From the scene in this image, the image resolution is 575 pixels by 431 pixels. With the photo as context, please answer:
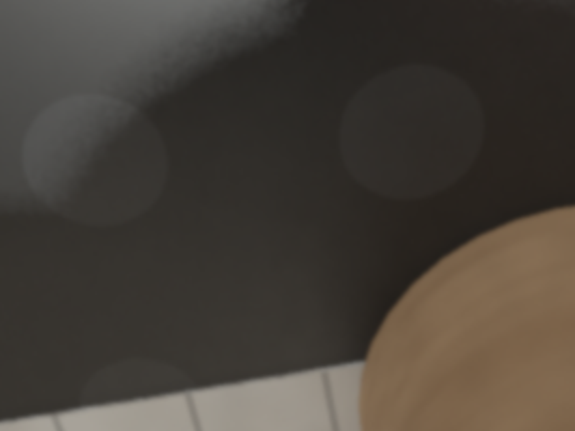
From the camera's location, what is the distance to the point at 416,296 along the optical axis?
0.104 m

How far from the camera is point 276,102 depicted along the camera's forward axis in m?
0.096

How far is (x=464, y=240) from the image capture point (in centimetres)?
10.4

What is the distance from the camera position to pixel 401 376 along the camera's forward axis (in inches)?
3.87

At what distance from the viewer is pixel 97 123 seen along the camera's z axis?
0.316 ft

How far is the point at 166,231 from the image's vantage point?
0.335 ft

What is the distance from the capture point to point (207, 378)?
11.1cm

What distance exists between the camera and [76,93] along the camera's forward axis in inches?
3.73

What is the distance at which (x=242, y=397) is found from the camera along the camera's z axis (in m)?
0.112
